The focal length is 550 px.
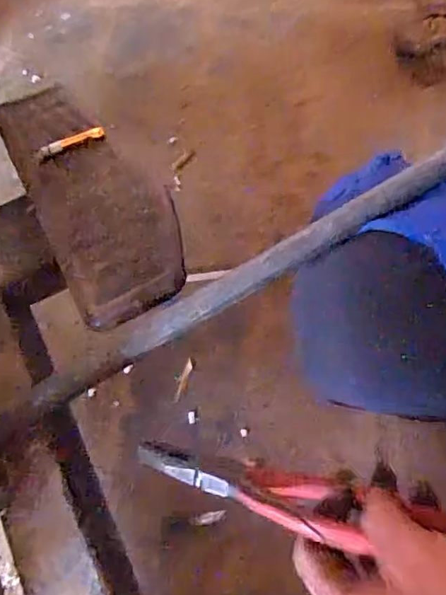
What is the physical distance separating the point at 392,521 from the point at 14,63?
32.96 inches

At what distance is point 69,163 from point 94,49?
1.415ft

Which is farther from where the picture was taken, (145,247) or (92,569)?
(145,247)

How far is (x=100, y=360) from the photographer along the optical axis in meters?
0.359

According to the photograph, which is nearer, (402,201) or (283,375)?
(402,201)

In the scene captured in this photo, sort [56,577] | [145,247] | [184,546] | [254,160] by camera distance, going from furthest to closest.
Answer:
1. [254,160]
2. [184,546]
3. [145,247]
4. [56,577]

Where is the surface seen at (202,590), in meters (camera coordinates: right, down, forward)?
(-0.020, 0.292, 0.555)

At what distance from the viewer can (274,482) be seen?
0.345 meters

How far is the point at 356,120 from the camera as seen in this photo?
0.729 metres

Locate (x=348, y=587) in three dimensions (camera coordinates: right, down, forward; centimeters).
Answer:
(6.3, 14.6, 27.7)

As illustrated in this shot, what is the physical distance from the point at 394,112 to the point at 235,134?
0.700 feet

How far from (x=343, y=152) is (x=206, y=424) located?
38.9 cm

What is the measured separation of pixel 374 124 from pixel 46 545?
2.031ft

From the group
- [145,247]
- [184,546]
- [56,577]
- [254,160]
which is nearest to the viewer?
[56,577]

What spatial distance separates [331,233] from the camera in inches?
13.89

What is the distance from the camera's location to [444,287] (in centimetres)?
32.5

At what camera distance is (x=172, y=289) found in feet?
1.239

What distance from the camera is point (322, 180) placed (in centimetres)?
71.7

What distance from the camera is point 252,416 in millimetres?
610

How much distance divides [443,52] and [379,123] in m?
0.133

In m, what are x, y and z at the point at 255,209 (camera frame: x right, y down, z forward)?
(0.043, -0.113, 0.707)

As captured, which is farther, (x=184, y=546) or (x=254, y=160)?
(x=254, y=160)

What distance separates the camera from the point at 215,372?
61.9 centimetres
